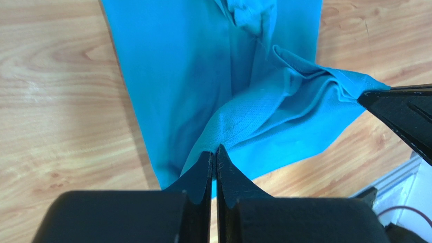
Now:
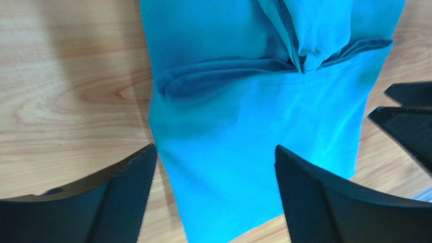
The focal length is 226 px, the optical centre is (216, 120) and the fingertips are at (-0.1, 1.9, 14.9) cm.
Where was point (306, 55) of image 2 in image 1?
[234, 10]
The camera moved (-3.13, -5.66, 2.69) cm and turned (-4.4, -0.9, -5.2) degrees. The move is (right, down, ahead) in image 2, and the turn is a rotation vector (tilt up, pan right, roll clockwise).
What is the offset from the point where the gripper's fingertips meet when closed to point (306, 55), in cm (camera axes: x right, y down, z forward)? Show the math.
Same point in image 1: (234, 10)
Lens distortion: small
Without the rotation = (234, 10) rotated by (4.4, 0.9, 5.2) degrees = (250, -10)
Parallax in y = -10 - 55 = -65 px
Pixels from centre = -10 - 120 = -130 px
Depth = (focal length * move down - pixels from centre * move ahead) / parallax = (226 * (-5.66) - (-130) * 2.69) / (-65) = (-1279.16 - (-349.7)) / (-65) = -929.46 / (-65) = 14.3 cm
Right of the camera = (x - centre x) * depth / focal length = (306 - 216) * 14.3 / 226 = 5.7 cm
Down from the camera = (y - centre y) * depth / focal length = (55 - 120) * 14.3 / 226 = -4.1 cm
From the fingertips = (right, down, depth) - fingertips = (5.7, -4.1, 14.3) - (-0.1, 1.9, 14.9) = (5.8, -6.0, -0.6) cm
Between the fingers? no
